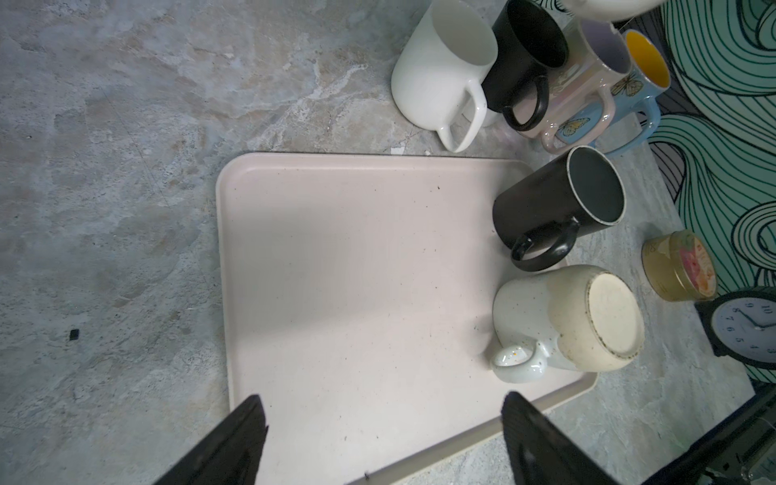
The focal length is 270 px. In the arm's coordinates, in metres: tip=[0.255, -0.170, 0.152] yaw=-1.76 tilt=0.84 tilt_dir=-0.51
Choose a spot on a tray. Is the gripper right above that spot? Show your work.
Tray: pixel (367, 266)
Spot straight below the gripper: (322, 372)
Gap right in the image ≈ 0.039 m
Gap up in the image ≈ 0.086 m
Image right, in the arm's axes = (cos(yaw), sin(yaw)) = (cos(-1.76), sin(-1.76)) = (-0.188, -0.982)
Image up, in the arm's axes = (-sin(yaw), cos(yaw)) = (0.982, -0.188)
Move = gap right * image right + gap up * image up = 0.039 * (-0.188, -0.982) + 0.086 * (0.982, -0.188) = (0.077, -0.054) m
New position = tip + move = (0.255, -0.170) + (0.077, -0.054) = (0.332, -0.224) m
Distance to move = sqrt(0.077^2 + (-0.054)^2) = 0.094 m
Lined up (within 0.02 m)? 0.094 >= 0.02, so no
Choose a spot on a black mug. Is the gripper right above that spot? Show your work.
Black mug: pixel (567, 201)
Spot straight below the gripper: (322, 372)
Gap right in the image ≈ 0.203 m
Gap up in the image ≈ 0.136 m
Image right, in the arm's axes = (cos(yaw), sin(yaw)) = (cos(-1.76), sin(-1.76)) = (-0.188, -0.982)
Image up, in the arm's axes = (-sin(yaw), cos(yaw)) = (0.982, -0.188)
Move = gap right * image right + gap up * image up = 0.203 * (-0.188, -0.982) + 0.136 * (0.982, -0.188) = (0.095, -0.225) m
New position = tip + move = (0.255, -0.170) + (0.095, -0.225) = (0.350, -0.395) m
Distance to move = sqrt(0.095^2 + (-0.225)^2) = 0.244 m
Lined up (within 0.02 m)? 0.244 >= 0.02, so no
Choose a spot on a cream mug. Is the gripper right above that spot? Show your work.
Cream mug: pixel (567, 314)
Spot straight below the gripper: (322, 372)
Gap right in the image ≈ 0.184 m
Gap up in the image ≈ 0.040 m
Image right, in the arm's axes = (cos(yaw), sin(yaw)) = (cos(-1.76), sin(-1.76)) = (-0.188, -0.982)
Image up, in the arm's axes = (-sin(yaw), cos(yaw)) = (0.982, -0.188)
Move = gap right * image right + gap up * image up = 0.184 * (-0.188, -0.982) + 0.040 * (0.982, -0.188) = (0.005, -0.188) m
New position = tip + move = (0.255, -0.170) + (0.005, -0.188) = (0.260, -0.358) m
Distance to move = sqrt(0.005^2 + (-0.188)^2) = 0.188 m
Lined up (within 0.02 m)? 0.188 >= 0.02, so no
